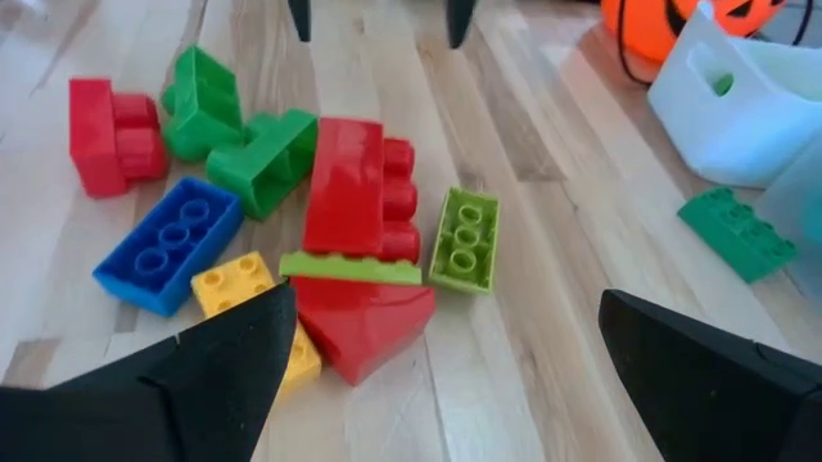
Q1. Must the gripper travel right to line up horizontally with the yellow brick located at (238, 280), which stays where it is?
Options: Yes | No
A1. No

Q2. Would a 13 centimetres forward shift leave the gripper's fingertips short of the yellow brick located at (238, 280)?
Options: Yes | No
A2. No

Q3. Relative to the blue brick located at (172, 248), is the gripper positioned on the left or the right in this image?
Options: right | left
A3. right

